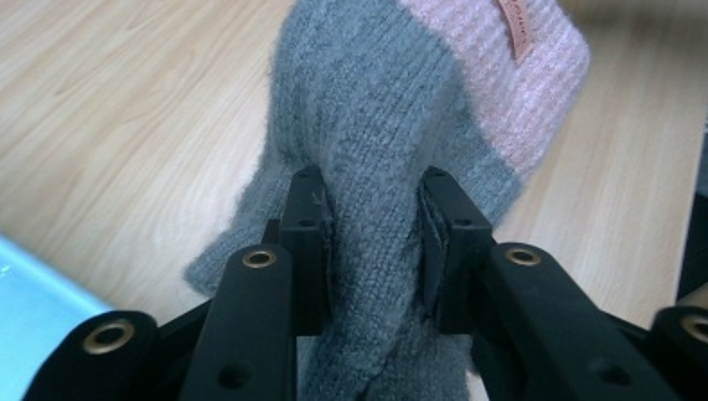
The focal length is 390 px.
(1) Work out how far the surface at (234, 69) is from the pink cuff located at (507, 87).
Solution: Somewhere around 22.9 cm.
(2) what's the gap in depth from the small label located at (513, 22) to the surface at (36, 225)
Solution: Close to 11.9 cm.
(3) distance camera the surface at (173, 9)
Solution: It's 31.9 cm away.
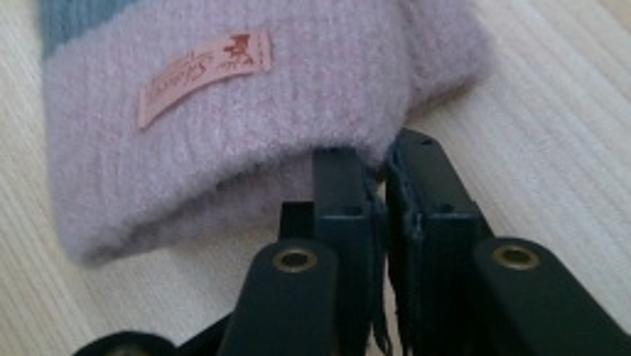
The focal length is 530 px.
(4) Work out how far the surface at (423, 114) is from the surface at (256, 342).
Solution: Somewhere around 10.0 cm.
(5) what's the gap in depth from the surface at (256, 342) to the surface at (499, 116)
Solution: Close to 8.6 cm.
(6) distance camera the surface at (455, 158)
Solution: It's 14.2 cm away.
